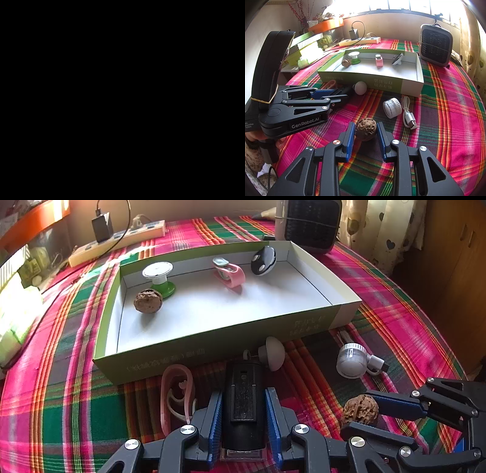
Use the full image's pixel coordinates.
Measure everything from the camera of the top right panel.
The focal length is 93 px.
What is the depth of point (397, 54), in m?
0.238
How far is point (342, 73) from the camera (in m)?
0.183
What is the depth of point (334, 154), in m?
0.062
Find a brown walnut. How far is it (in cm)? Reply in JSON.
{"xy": [365, 129], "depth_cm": 10.4}
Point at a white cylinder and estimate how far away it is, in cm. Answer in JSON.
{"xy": [391, 108], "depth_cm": 12.4}
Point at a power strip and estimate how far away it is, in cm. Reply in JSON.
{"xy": [367, 41], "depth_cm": 42.2}
